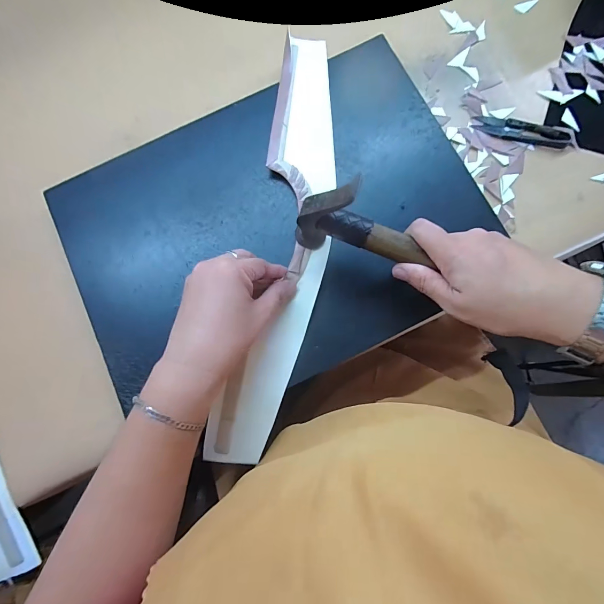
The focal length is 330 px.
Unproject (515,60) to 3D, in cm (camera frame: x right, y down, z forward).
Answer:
(24.1, -27.4, 37.6)

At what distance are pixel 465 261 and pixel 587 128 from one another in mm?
269

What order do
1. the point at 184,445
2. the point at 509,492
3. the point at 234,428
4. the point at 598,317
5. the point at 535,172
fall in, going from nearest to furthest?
the point at 509,492, the point at 598,317, the point at 184,445, the point at 234,428, the point at 535,172

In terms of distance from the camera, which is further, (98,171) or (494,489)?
(98,171)

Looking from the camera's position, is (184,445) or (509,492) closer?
(509,492)

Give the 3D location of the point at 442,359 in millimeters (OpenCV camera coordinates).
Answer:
(195, 80, 461)

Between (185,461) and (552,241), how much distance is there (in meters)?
0.399

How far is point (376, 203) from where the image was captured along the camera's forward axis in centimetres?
33.8

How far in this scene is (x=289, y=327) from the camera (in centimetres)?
31.8

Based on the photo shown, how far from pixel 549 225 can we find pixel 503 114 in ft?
0.444

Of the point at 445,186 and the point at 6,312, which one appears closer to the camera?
the point at 445,186

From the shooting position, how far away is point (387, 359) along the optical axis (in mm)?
416

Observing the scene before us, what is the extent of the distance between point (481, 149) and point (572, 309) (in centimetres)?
22.6

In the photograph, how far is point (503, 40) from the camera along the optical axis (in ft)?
1.244

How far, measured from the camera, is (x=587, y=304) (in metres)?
0.212

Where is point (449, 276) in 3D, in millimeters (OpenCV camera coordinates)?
(113, -20, 255)

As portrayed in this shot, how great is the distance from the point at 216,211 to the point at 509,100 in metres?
0.350

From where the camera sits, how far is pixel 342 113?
353 millimetres

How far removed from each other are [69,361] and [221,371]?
0.810 feet

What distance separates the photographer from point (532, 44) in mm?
376

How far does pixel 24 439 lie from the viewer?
0.345 metres

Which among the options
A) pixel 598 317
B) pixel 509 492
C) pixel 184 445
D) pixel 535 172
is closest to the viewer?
pixel 509 492

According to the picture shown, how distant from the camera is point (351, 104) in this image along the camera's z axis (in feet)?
1.162
